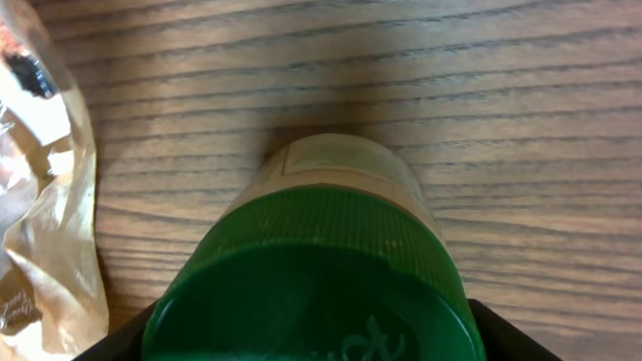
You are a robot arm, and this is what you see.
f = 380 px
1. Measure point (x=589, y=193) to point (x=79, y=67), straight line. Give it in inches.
I get 7.7 in.
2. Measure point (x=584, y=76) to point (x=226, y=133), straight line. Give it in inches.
I get 5.0 in.
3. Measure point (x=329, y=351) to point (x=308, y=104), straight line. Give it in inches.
I get 3.6 in.
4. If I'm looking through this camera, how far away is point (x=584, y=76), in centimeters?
12.6 cm, roughly.
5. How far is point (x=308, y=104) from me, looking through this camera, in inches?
5.4 in from the camera.
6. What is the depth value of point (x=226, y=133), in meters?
Approximately 0.143 m.
